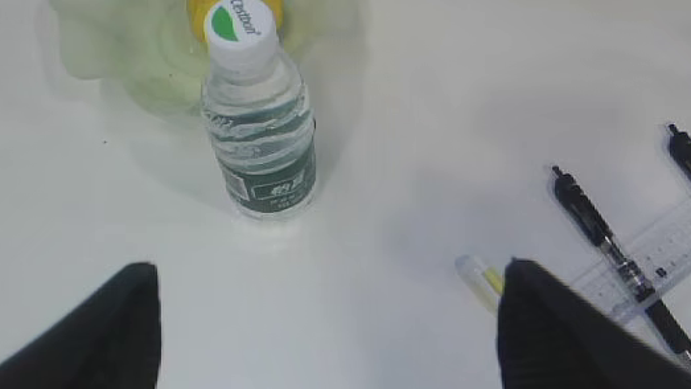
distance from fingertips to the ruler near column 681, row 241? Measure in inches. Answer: Around 14.5 in to the ruler near column 681, row 241.
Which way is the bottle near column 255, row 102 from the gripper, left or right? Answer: My answer: left.
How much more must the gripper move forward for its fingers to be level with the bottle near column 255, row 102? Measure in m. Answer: The bottle near column 255, row 102 is 0.198 m ahead.
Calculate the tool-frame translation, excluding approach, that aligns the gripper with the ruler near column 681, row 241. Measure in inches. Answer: Shift 8.8 in right and 5.3 in down.
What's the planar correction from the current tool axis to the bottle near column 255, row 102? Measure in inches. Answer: It's 1.3 in left and 1.0 in down.
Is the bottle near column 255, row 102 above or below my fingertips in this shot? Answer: In the shot, the bottle near column 255, row 102 is above the fingertips.
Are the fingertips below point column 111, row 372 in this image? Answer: No.
